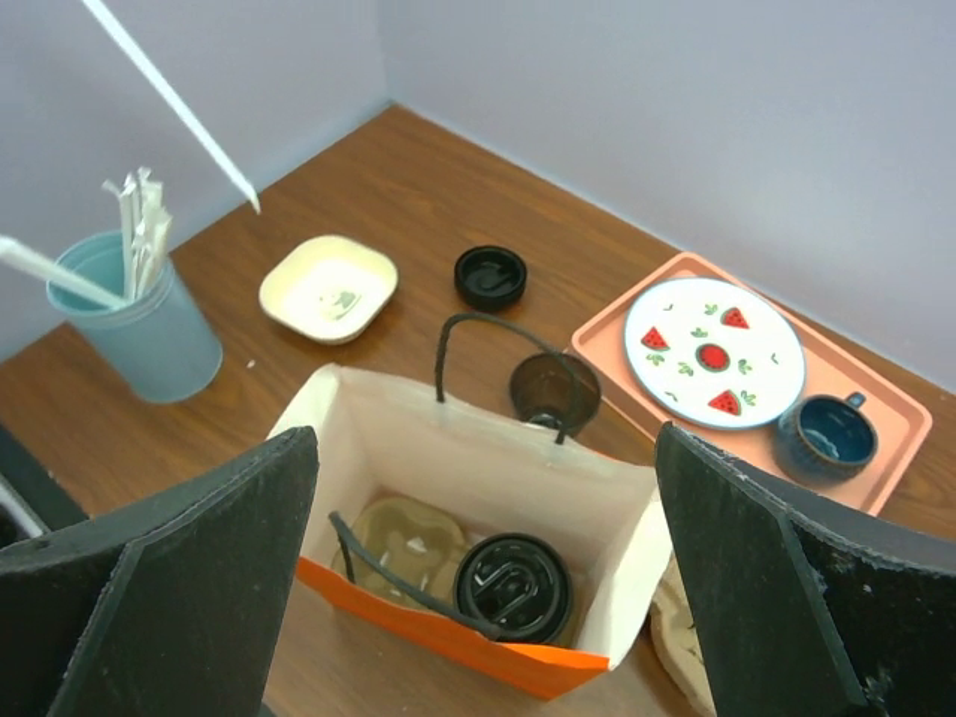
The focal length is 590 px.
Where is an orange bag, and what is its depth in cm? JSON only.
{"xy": [499, 474], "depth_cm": 41.9}
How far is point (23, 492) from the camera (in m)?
0.59
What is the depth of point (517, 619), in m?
0.42
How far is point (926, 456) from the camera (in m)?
0.64
